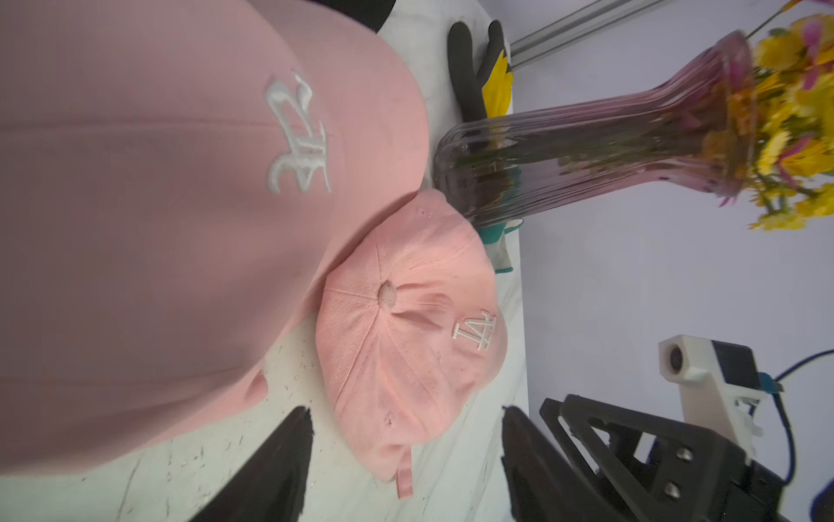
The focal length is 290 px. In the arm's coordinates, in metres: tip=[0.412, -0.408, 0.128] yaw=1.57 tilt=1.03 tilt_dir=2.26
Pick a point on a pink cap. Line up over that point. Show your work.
Pink cap: at (409, 329)
Spot straight below the gripper: (262, 372)
Offset right in the picture ~ 0.076 m
Offset up in the picture ~ 0.017 m
Picture right, in the arm's axes = (cos(yaw), sin(yaw)) = (cos(1.57), sin(1.57)) = (0.001, 1.000)
Picture up, in the arm's axes = (-sin(yaw), cos(yaw)) = (-1.000, 0.001)
Move = offset right * picture right + offset up * picture up = 0.076 * (0.001, 1.000) + 0.017 * (-1.000, 0.001) = (-0.017, 0.076) m
Target = tip + move = (0.412, -0.408) + (-0.017, 0.076) = (0.395, -0.332) m
Length of the move = sqrt((-0.017)**2 + 0.076**2) = 0.078 m
Already lined up (within 0.02 m)? 0.078 >= 0.02, so no
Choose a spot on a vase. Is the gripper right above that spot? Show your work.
Vase: at (522, 164)
Spot straight below the gripper: (262, 372)
Offset right in the picture ~ 0.176 m
Offset up in the picture ~ 0.144 m
Picture right, in the arm's axes = (cos(yaw), sin(yaw)) = (cos(1.57), sin(1.57)) = (0.001, 1.000)
Picture up, in the arm's axes = (-sin(yaw), cos(yaw)) = (-1.000, 0.001)
Move = offset right * picture right + offset up * picture up = 0.176 * (0.001, 1.000) + 0.144 * (-1.000, 0.001) = (-0.144, 0.176) m
Target = tip + move = (0.412, -0.408) + (-0.144, 0.176) = (0.268, -0.232) m
Length of the move = sqrt((-0.144)**2 + 0.176**2) = 0.227 m
Lined up (within 0.02 m)? 0.227 >= 0.02, so no
